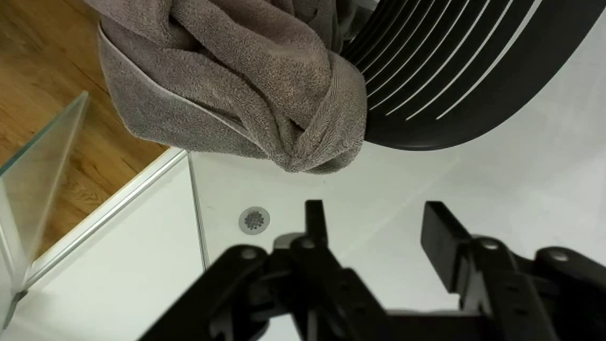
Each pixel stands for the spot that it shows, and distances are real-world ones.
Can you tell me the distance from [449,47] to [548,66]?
0.368 feet

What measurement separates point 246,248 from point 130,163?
1.208 metres

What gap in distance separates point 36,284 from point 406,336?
1.367 m

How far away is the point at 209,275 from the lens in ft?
0.352

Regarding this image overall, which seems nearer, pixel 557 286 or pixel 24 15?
pixel 557 286

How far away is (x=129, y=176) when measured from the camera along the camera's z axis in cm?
122.0

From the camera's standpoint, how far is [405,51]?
0.483 meters

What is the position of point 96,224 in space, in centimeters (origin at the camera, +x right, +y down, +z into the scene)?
(-59.5, 15.7, 113.0)

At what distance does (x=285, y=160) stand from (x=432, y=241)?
290 mm

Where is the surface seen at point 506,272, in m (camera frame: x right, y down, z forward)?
(0.054, 0.027, 0.103)

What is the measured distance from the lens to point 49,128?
2.379 ft

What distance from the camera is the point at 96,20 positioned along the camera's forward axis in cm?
105.9

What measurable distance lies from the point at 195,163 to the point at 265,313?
98.7cm

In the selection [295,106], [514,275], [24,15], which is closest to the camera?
[514,275]

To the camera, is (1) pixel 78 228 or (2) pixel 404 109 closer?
(2) pixel 404 109

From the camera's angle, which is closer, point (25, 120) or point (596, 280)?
point (596, 280)

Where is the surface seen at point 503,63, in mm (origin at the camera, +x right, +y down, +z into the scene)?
(187, -100, 362)

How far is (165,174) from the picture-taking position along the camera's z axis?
1.111m

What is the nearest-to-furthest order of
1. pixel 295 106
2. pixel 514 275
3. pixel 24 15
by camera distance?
pixel 514 275 → pixel 295 106 → pixel 24 15

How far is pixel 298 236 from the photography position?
13.0 centimetres

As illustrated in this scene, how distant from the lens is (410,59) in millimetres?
469

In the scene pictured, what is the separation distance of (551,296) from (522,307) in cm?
3.6

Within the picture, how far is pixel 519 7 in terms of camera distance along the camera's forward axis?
0.375 m
